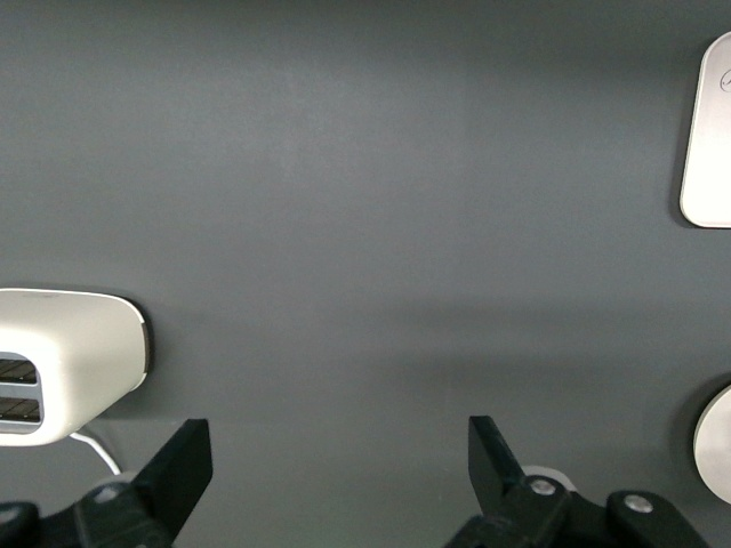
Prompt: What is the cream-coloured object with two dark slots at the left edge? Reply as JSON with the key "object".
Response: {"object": "toaster"}

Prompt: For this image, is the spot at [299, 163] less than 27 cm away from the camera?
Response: no

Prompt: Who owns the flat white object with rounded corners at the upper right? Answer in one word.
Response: Unknown

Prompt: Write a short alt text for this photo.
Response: A robot gripper's black fingers reach over a grey surface with pale objects at its left and right edges.

